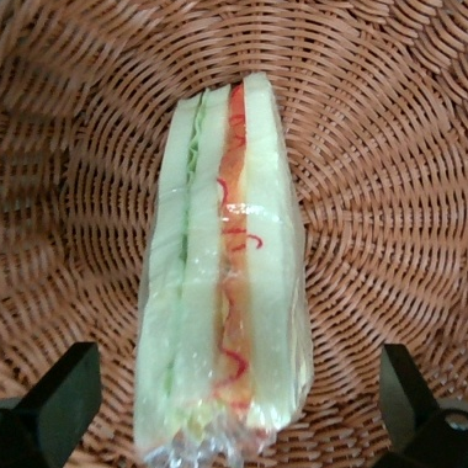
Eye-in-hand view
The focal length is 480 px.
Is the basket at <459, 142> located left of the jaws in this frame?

No

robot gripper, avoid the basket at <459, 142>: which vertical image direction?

down

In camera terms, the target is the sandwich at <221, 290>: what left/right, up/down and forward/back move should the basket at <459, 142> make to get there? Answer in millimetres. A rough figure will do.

left: 109, down: 58, back: 80

